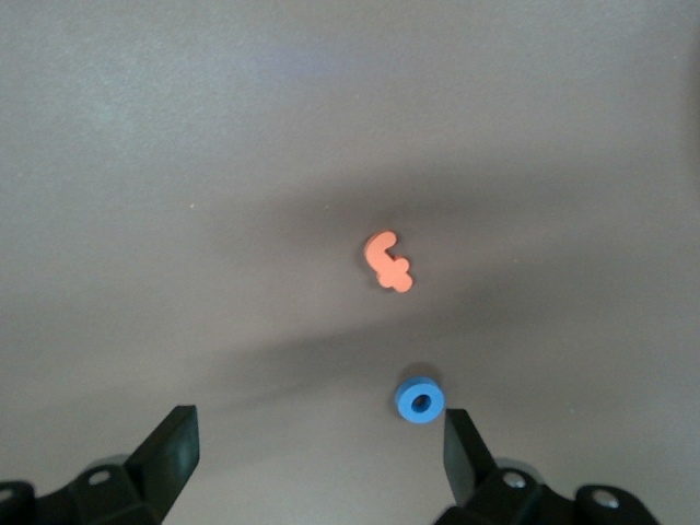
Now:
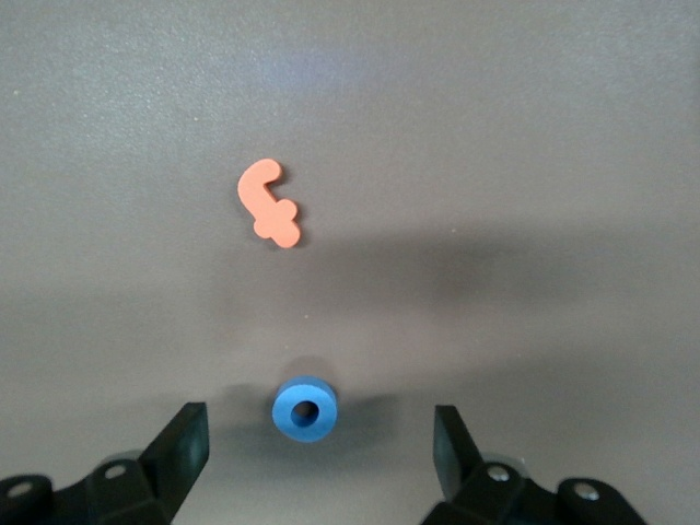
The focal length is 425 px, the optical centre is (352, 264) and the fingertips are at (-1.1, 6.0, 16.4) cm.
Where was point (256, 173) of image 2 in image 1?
[380, 243]
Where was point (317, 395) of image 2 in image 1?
[430, 390]
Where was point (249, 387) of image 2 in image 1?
[374, 384]
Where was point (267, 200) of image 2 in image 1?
[387, 260]
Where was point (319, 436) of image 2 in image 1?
[431, 418]
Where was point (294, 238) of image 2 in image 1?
[408, 285]
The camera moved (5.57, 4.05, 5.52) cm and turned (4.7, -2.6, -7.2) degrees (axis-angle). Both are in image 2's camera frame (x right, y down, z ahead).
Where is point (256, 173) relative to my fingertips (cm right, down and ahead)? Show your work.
In image 1: (380, 243)
Lens distortion: small
With the camera's turn undone = (380, 243) rotated by (-4.7, 2.6, 7.2) degrees = (400, 283)
Parallax in x = 400 - 256 = 144 px
Pixels from centre = 400 - 352 = 48 px
Depth = (focal length * move right - pixels from centre * move ahead) / parallax = (425 * 5.57 - 48 * 5.52) / 144 = (2367.25 - 264.96) / 144 = 2102.29 / 144 = 14.6 cm
Right of the camera = (x - centre x) * depth / focal length = (256 - 352) * 14.6 / 425 = -3.3 cm
Down from the camera = (y - centre y) * depth / focal length = (173 - 264) * 14.6 / 425 = -3.1 cm
Offset = (right, down, depth) - fingertips = (-3.3, -3.1, 14.6) - (-1.1, 6.0, 16.4) = (-2.2, -9.1, -1.8) cm
Is that point where the fingertips would close? no
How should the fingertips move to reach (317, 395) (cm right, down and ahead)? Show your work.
In image 1: (430, 390)
Lens distortion: small
With the camera's turn undone = (430, 390) rotated by (-4.7, 2.6, 7.2) degrees = (433, 441)
Parallax in x = 433 - 317 = 116 px
Pixels from centre = 433 - 352 = 81 px
Depth = (focal length * move right - pixels from centre * move ahead) / parallax = (425 * 5.57 - 81 * 5.52) / 116 = (2367.25 - 447.12) / 116 = 1920.13 / 116 = 16.6 cm
Right of the camera = (x - centre x) * depth / focal length = (317 - 352) * 16.6 / 425 = -1.4 cm
Down from the camera = (y - centre y) * depth / focal length = (395 - 264) * 16.6 / 425 = 5.1 cm
Offset = (right, down, depth) - fingertips = (-1.4, 5.1, 16.6) - (-1.1, 6.0, 16.4) = (-0.3, -0.9, 0.2) cm
Is that point where the fingertips would close? yes
